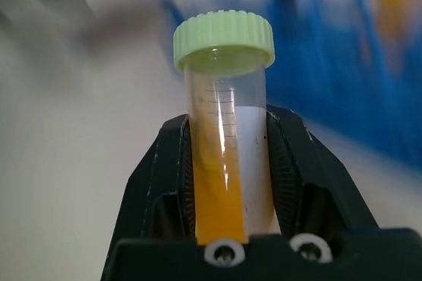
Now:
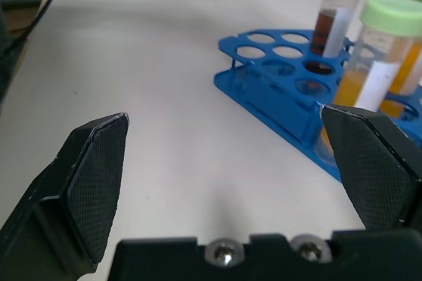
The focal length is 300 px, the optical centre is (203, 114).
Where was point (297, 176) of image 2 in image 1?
hidden
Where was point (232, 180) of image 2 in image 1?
hidden
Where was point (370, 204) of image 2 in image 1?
on the gripper
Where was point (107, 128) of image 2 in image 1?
on the gripper
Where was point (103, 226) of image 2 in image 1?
on the gripper
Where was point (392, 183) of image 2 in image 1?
on the gripper
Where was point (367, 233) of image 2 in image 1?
on the gripper
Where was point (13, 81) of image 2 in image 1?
out of view
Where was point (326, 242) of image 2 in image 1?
on the gripper
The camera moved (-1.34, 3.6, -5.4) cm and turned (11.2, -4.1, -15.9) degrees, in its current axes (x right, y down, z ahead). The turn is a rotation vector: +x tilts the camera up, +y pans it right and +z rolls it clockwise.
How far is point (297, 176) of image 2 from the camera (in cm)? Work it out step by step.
Match in image 1: hidden, so can't triangulate
Estimated depth ≈ 21.8 cm
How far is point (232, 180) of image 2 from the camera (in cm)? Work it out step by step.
Match in image 1: hidden, so can't triangulate
Estimated depth ≈ 20.9 cm
